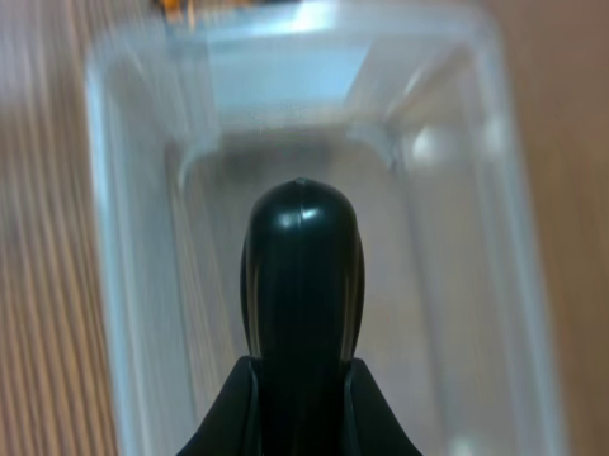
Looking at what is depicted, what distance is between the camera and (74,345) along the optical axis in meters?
0.257

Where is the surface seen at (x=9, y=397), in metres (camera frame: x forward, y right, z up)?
(0.250, -0.181, -0.104)

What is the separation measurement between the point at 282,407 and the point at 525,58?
1.129 ft

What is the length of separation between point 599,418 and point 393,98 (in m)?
0.279

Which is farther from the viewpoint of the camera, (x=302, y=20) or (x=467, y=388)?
(x=467, y=388)

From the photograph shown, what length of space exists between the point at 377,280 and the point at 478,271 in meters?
0.077

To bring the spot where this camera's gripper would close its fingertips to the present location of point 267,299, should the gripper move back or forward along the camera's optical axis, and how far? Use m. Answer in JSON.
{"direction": "back", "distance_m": 0.017}

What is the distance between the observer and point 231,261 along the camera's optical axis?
27.4cm

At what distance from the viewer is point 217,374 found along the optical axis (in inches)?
10.50

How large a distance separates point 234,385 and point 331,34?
0.569 feet

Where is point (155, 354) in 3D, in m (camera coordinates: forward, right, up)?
(0.263, -0.096, -0.081)

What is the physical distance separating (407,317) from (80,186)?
0.237 m

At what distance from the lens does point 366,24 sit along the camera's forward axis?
196 mm

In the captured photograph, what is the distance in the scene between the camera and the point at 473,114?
0.677 ft

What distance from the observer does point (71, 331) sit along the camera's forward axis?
25.8 centimetres

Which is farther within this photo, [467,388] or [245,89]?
[467,388]

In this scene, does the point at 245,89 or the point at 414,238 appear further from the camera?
the point at 414,238

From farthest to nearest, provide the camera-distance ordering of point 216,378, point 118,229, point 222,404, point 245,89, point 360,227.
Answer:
point 360,227, point 216,378, point 245,89, point 118,229, point 222,404

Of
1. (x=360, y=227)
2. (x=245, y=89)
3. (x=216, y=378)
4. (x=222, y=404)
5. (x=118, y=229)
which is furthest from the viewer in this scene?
(x=360, y=227)

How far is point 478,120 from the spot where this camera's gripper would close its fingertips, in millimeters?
166

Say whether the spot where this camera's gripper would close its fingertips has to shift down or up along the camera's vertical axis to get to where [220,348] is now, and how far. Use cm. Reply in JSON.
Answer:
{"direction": "down", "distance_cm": 4.5}

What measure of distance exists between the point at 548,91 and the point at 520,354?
203mm

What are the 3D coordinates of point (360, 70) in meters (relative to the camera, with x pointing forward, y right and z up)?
(0.231, 0.032, 0.089)

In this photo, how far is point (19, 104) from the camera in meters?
0.266

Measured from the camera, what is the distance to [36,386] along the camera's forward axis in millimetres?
252

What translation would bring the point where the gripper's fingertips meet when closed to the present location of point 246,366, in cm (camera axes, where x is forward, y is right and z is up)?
(-1.1, -1.1, 0.6)

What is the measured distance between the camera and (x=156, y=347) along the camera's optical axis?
263 mm
